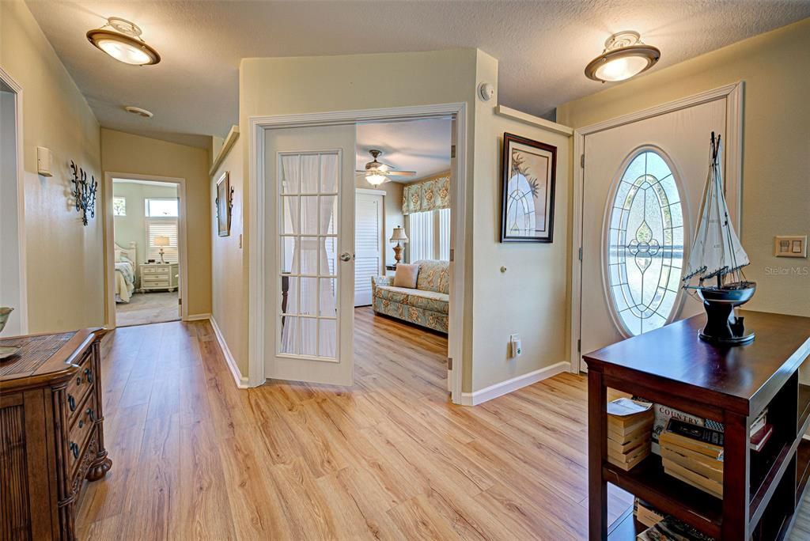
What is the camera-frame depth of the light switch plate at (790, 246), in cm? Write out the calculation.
Opposite edges: (773, 246), (807, 246)
Physical span parallel to the image plane ≈ 19.3 cm
Apparent span = 807 − 773 = 34 px
Focal length ≈ 350 px
Depth = focal length × physical span / apparent span = 350 × 19.3 / 34 = 198.7 cm
